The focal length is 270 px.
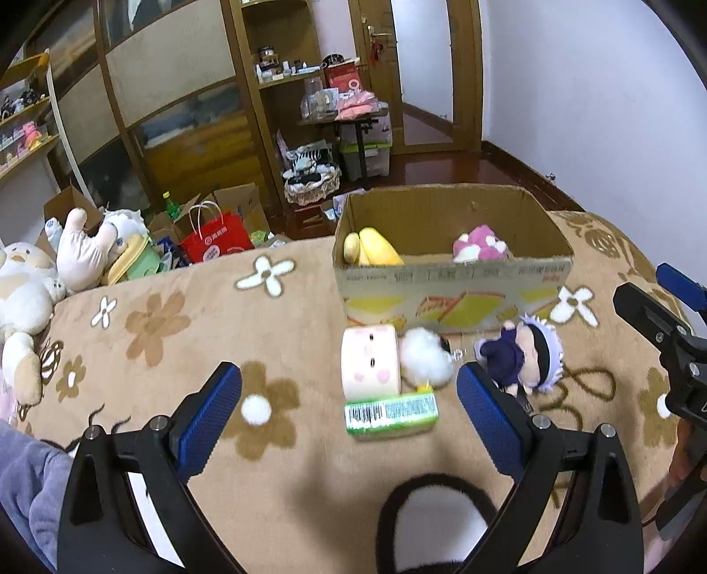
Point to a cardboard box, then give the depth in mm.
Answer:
(455, 298), 245 mm

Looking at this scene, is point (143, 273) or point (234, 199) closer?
point (143, 273)

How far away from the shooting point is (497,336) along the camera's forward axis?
0.907ft

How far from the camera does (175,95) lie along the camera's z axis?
2.622 feet

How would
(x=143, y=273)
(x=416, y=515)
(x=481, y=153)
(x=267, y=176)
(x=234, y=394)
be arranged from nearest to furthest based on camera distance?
(x=234, y=394) → (x=416, y=515) → (x=143, y=273) → (x=267, y=176) → (x=481, y=153)

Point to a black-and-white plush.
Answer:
[438,521]

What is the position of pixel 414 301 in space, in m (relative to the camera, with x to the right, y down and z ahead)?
(0.061, 0.012, 0.252)

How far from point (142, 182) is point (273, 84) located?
0.841 meters

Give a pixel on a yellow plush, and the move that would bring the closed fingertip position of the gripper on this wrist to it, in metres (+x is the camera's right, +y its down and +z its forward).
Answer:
[374, 253], offset (0.025, -0.071, 0.145)

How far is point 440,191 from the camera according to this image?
31.2 centimetres

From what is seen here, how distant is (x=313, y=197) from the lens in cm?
117.8

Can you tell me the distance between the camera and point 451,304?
252 mm

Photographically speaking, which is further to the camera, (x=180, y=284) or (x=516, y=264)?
(x=180, y=284)

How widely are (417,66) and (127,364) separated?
209.8cm

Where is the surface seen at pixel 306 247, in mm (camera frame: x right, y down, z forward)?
(-69, -67, 432)

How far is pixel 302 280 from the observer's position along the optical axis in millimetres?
382

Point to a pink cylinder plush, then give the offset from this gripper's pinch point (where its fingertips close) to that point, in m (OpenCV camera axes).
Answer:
[370, 362], offset (0.018, 0.030, 0.100)

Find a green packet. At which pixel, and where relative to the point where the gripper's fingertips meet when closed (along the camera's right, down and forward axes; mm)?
(391, 413), offset (33, 63, 66)

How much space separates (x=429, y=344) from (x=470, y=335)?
8.0cm

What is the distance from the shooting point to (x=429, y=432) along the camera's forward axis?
222 mm

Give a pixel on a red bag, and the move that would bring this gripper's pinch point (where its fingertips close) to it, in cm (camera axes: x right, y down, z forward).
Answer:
(217, 236), offset (-46.0, -21.5, 72.8)

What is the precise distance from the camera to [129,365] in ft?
1.023

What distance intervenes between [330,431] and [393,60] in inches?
76.21
